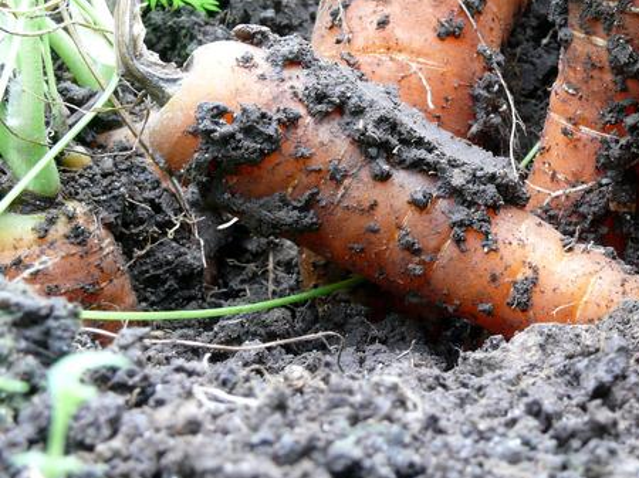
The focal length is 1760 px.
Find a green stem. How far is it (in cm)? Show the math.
Position in the image: (220, 308)
Edges: (81, 319), (362, 282)
Size in pixels = √((362 - 81)² + (319 - 282)²) = 283 px
Physical size ≈ 6.4 cm
Distance from the camera = focal length · physical size / size in pixels = 1760 · 6.4 / 283 = 39.8 cm
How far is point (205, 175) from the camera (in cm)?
40.4
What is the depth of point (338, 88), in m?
0.414
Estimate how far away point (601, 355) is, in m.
0.362
